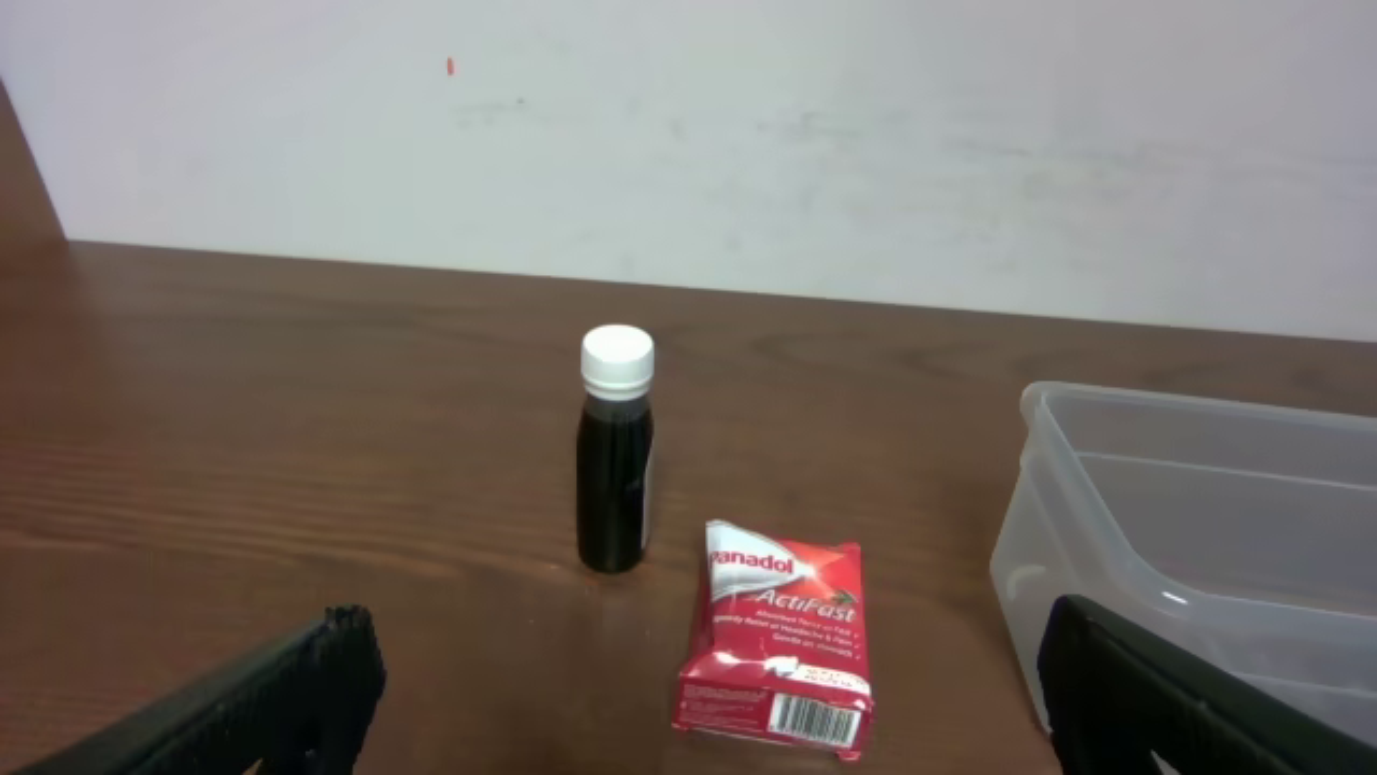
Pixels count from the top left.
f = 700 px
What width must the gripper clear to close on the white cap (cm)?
2.8 centimeters

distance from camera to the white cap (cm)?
28.0 centimeters

